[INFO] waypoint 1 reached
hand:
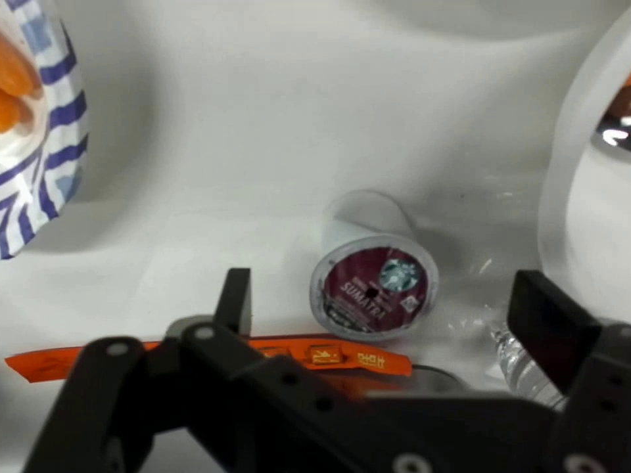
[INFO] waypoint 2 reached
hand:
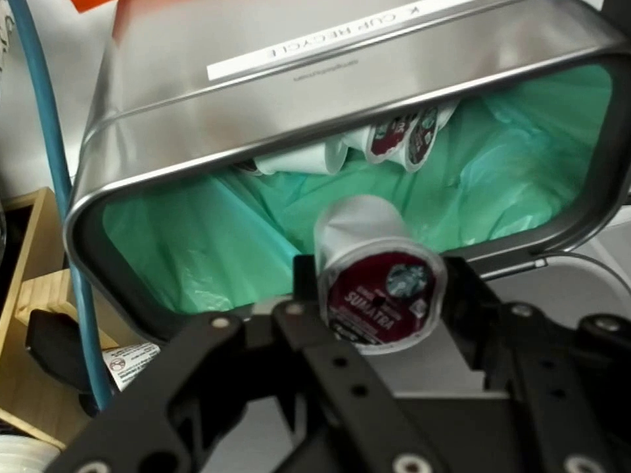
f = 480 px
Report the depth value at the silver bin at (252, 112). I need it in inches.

The camera sees the silver bin at (252, 112) at a depth of 7.3in.

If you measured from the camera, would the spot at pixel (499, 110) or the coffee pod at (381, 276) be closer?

Of the spot at pixel (499, 110) and the coffee pod at (381, 276), the shallower in depth is the coffee pod at (381, 276).

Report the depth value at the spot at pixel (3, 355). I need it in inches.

The camera sees the spot at pixel (3, 355) at a depth of 11.9in.

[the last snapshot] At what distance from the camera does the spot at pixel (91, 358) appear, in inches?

The spot at pixel (91, 358) has a depth from the camera of 9.5in.

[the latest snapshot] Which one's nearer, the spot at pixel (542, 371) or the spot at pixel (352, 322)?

Of the spot at pixel (542, 371) and the spot at pixel (352, 322), the lower depth value goes to the spot at pixel (542, 371).

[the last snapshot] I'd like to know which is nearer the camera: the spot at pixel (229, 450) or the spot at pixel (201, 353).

Comparing the spot at pixel (229, 450) and the spot at pixel (201, 353), the smaller distance from the camera belongs to the spot at pixel (201, 353).

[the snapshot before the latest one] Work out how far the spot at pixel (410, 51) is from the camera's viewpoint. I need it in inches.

Relative to the camera, the spot at pixel (410, 51) sits at a depth of 6.7in.

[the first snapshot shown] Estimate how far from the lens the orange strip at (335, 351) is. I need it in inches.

In camera coordinates, the orange strip at (335, 351) has a depth of 9.7in.

